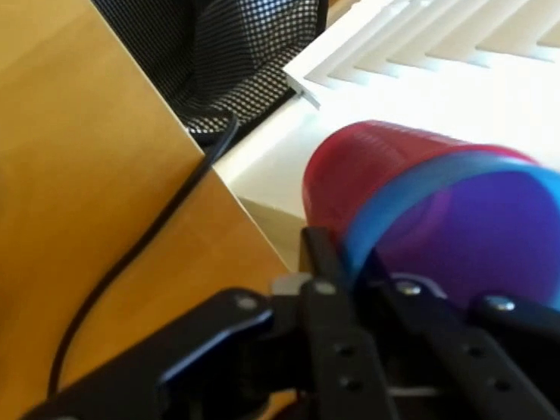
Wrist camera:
Estimate the camera's range to the point at <550, 23>. [centimetres]
32.1 cm
Could you tell me how far apart the point at <178, 93> and the point at <35, 105> really are, in centimetres?
77.0 cm
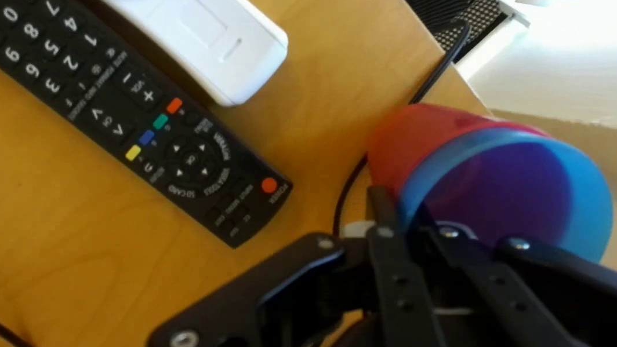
Estimate the camera's range to the point at <294, 185>. [centimetres]
25.3 cm
Could you tell me how far apart the point at <3, 199> and the point at <126, 235> really are, in centimetres?
6.8 cm
